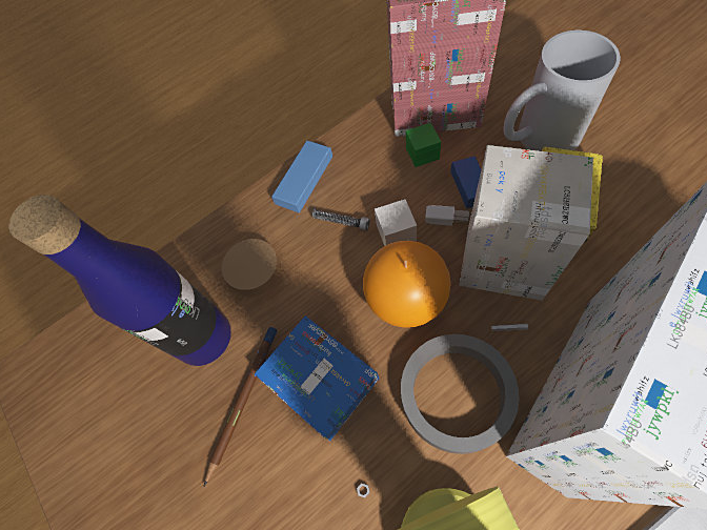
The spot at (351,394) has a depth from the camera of 398 millimetres.
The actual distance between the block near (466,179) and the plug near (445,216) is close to 48 millimetres.
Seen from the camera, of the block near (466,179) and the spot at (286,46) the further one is the spot at (286,46).
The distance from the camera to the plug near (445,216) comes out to 477 millimetres.
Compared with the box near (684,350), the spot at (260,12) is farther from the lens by 1423 millimetres.
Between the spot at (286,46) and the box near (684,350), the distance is 1577 millimetres.
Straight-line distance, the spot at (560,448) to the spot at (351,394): 181 millimetres.
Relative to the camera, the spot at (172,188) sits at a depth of 1334 millimetres.
